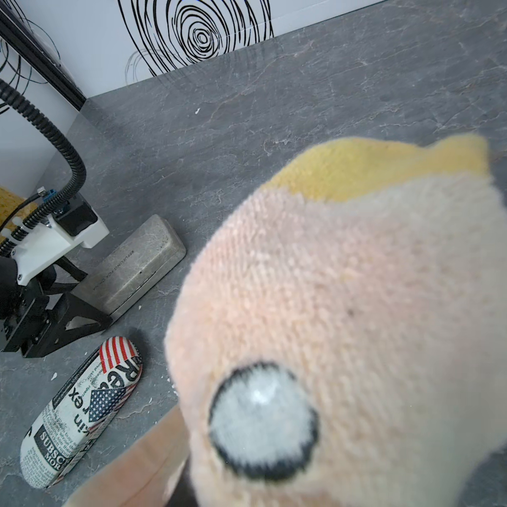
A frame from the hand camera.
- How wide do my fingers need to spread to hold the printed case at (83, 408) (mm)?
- 63mm
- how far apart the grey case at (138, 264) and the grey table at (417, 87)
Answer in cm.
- 37.2cm
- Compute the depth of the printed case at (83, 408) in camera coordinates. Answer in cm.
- 29.2cm
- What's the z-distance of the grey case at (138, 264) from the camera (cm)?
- 34.3cm
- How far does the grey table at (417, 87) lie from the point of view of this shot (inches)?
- 12.4in
